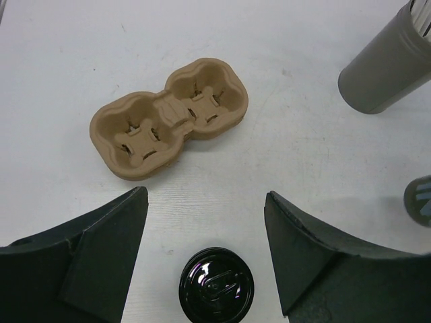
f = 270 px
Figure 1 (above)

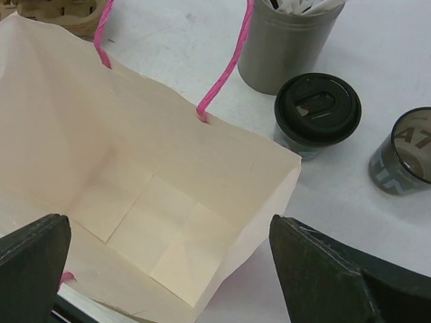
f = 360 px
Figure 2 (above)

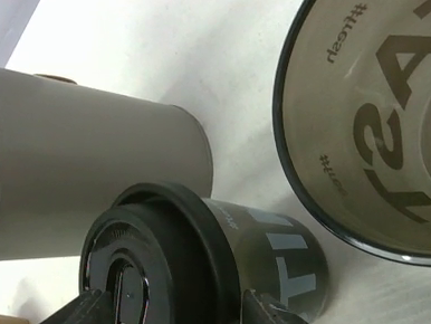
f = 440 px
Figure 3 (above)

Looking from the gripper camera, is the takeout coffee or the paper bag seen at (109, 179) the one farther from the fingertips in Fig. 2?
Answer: the paper bag
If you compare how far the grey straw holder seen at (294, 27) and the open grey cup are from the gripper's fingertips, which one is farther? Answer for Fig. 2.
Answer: the open grey cup
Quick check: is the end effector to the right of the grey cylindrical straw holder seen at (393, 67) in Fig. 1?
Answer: no
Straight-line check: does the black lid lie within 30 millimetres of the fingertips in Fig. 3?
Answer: yes
